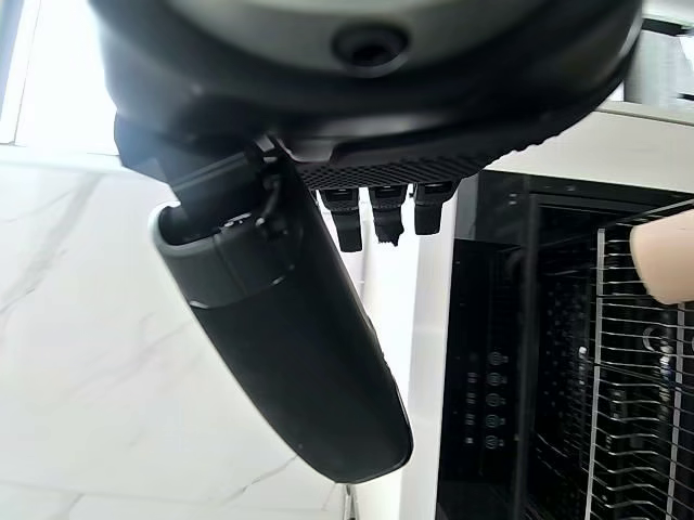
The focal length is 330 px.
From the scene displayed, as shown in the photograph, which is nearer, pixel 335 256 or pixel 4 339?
pixel 335 256

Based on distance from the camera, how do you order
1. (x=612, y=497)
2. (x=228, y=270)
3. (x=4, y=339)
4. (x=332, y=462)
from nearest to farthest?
(x=228, y=270) → (x=332, y=462) → (x=612, y=497) → (x=4, y=339)

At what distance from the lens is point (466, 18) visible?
0.143 ft

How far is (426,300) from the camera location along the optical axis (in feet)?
1.225

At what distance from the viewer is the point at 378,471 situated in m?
0.097

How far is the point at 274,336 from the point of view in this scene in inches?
2.86

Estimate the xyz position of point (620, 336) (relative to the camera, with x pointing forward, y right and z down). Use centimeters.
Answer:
(41.4, 34.5, 8.5)

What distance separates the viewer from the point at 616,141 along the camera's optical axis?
0.433m

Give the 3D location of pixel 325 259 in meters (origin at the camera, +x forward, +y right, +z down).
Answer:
(0.074, -0.005, -0.002)

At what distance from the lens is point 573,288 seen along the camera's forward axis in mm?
425

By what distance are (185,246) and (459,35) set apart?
57 mm

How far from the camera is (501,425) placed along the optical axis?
40.3 centimetres

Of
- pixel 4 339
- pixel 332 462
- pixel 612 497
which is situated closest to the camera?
pixel 332 462

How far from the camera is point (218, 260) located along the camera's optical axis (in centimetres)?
6.4

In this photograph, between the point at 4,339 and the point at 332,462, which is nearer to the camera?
the point at 332,462

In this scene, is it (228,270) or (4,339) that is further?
(4,339)

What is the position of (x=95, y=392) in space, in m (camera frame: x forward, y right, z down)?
(0.792, -0.611, 0.299)

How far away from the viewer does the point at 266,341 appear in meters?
0.073

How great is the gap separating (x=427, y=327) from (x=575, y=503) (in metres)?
0.295

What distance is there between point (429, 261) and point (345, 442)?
311 millimetres

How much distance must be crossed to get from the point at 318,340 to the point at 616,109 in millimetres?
584

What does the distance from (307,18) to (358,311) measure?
60mm

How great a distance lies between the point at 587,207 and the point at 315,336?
481mm
